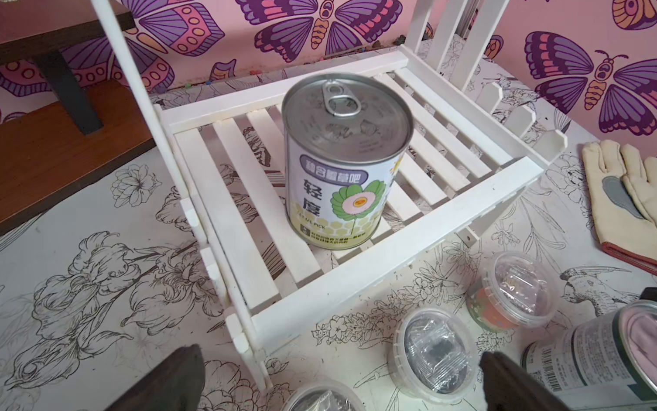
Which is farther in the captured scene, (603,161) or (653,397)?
(603,161)

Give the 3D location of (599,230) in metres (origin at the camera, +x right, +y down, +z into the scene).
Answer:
(0.380, 0.033, 0.394)

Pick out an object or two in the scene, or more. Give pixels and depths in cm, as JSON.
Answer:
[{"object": "white-and-green pull-tab metal can", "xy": [345, 159], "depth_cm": 14.4}, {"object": "white slatted shelf", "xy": [388, 268], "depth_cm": 19.1}]

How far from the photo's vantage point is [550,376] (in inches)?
10.25

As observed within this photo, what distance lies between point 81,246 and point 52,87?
175 millimetres

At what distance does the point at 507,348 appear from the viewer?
1.008 feet

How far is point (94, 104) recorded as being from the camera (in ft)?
1.408

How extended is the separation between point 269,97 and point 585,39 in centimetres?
63.8

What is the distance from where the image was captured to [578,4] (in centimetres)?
52.5

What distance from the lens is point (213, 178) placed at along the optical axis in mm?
235

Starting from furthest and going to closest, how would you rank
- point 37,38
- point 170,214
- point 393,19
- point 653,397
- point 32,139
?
point 393,19 > point 32,139 > point 170,214 > point 37,38 > point 653,397

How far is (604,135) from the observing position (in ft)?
1.831

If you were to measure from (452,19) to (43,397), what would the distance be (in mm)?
486

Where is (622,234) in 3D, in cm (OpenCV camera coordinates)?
(41.0, 3.7, 39.1)

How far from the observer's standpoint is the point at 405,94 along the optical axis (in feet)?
1.021

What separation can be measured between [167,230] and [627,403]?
440 millimetres

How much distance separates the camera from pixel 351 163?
0.144m

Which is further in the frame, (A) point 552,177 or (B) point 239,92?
(A) point 552,177
